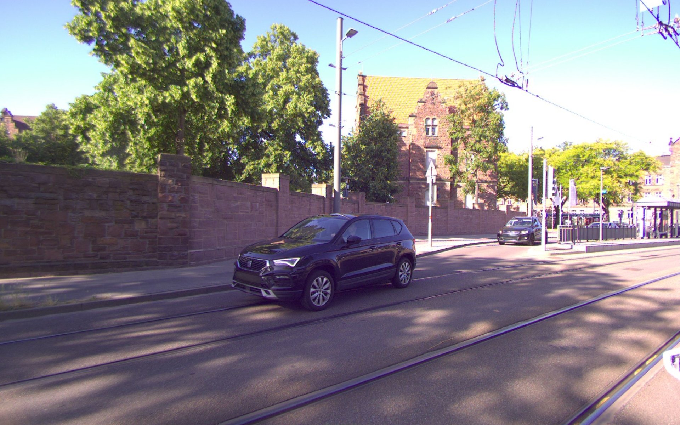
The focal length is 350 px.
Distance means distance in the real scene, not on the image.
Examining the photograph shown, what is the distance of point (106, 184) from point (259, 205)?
4.64m

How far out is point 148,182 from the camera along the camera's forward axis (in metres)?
8.62

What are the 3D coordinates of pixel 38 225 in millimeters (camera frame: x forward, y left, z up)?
(7489, 6524, -215)

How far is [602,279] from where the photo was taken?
28.9ft

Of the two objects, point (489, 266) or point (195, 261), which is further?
point (489, 266)

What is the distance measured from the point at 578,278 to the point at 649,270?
3.80 m

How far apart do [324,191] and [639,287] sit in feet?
38.7

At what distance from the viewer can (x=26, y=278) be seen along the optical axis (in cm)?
697

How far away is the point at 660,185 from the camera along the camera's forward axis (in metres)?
78.3

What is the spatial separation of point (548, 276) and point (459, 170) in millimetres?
32229

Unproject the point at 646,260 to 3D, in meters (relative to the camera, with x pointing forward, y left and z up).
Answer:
(13.00, -11.35, -1.61)

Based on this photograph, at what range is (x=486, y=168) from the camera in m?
44.5

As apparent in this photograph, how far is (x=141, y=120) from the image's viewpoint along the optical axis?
587 inches

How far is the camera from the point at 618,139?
159ft

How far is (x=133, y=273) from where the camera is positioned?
7.74 m

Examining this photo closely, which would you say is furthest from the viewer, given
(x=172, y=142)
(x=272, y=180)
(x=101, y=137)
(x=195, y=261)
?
(x=172, y=142)

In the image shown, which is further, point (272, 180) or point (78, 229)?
point (272, 180)

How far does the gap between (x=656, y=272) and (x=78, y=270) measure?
15381 millimetres

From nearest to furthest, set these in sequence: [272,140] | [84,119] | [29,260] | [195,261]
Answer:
[29,260] → [195,261] → [84,119] → [272,140]

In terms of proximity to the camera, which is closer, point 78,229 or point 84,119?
point 78,229

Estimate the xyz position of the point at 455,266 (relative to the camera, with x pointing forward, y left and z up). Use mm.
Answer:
(10442, -3398, -1495)

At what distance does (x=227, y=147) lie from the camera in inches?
1516

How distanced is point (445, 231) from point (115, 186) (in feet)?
76.7
